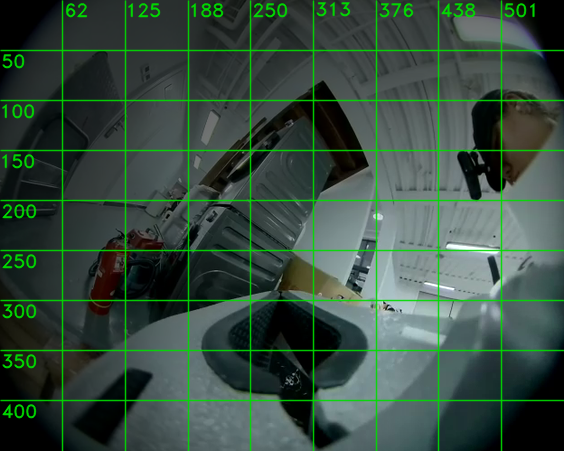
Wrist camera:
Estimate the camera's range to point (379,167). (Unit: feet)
4.9 ft
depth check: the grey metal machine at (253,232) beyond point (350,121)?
nope
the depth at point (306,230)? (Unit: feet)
6.5 ft
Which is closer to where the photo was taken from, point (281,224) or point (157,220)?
point (281,224)
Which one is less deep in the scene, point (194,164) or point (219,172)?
point (219,172)
